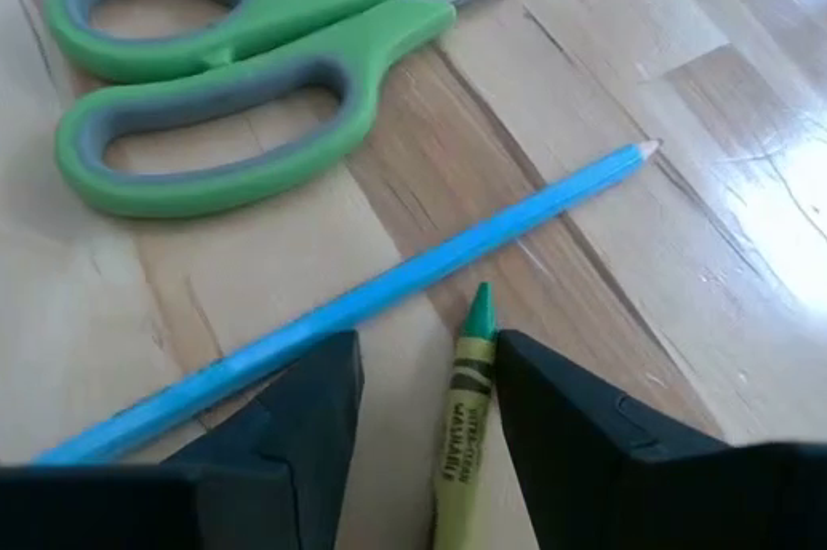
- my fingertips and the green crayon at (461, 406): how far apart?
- Approximately 20 mm.
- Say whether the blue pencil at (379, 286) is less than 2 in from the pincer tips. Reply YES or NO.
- YES.
